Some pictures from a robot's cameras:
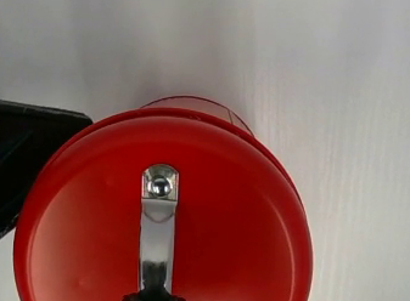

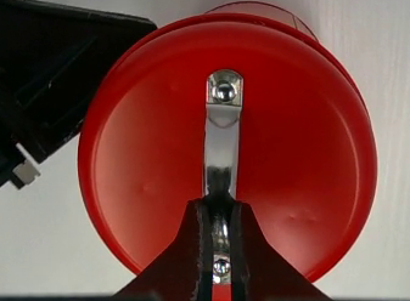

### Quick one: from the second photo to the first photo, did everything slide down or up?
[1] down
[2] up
[1]

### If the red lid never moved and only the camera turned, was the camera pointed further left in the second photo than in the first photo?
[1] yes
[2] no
[1]

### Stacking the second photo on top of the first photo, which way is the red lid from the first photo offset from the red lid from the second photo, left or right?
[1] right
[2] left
[2]

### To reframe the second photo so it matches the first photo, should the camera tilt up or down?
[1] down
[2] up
[2]

